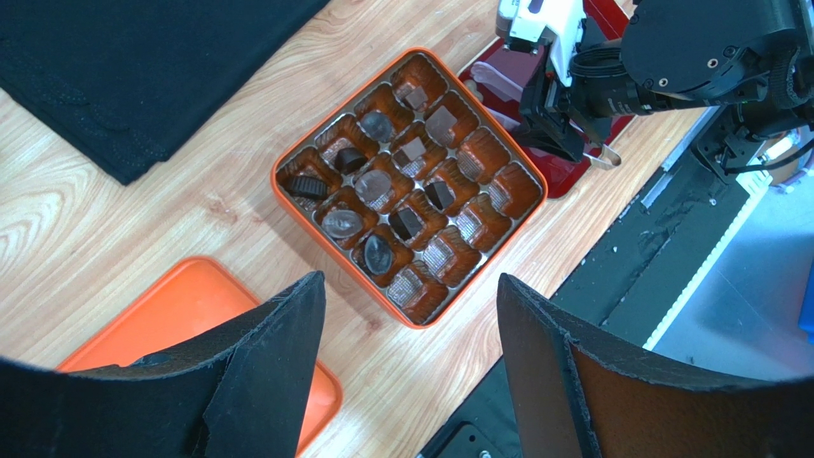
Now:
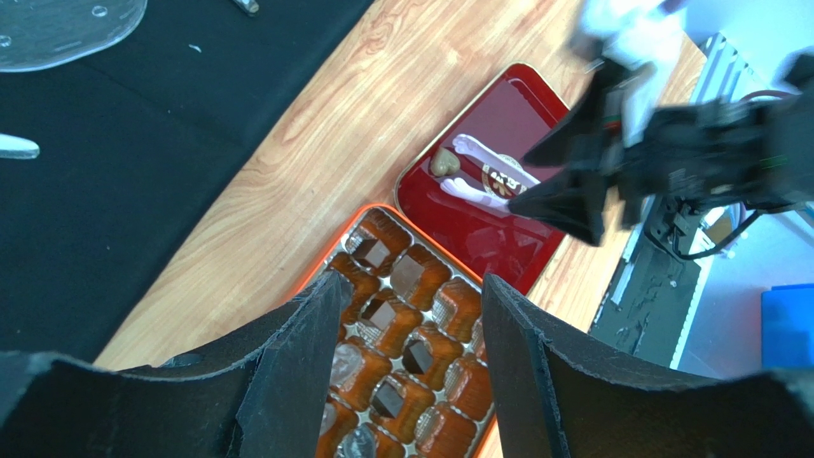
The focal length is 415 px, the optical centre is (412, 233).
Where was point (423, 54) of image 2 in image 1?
out of view
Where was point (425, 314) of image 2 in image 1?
[449, 151]
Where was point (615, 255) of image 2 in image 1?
[654, 164]
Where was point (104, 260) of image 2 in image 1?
[203, 66]
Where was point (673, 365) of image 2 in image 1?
[696, 281]
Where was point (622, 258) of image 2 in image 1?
[661, 167]
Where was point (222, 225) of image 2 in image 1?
[294, 60]
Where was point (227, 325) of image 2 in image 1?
[287, 139]
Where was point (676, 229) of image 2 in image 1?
[727, 149]
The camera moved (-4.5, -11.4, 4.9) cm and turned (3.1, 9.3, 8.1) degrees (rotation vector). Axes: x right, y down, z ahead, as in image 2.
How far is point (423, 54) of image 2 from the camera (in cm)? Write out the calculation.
In image 1: out of view, so can't triangulate
Depth ≈ 42.3 cm
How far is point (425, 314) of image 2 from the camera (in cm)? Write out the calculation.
In image 1: (449, 151)
Lens distortion: small
With the camera's turn undone = (449, 151) rotated by (-3.1, -9.3, -8.1) degrees = (371, 174)
Shift in y = 174 − 314 = -140 px
Pixels from centre = 174 − 233 = -59 px
Depth = (focal length × move down − pixels from centre × move ahead) ÷ shift = (415 × (-11.4) − (-59) × 4.9) ÷ (-140) = (-4731 − (-289.1)) ÷ (-140) = -4441.9 ÷ (-140) = 31.7 cm
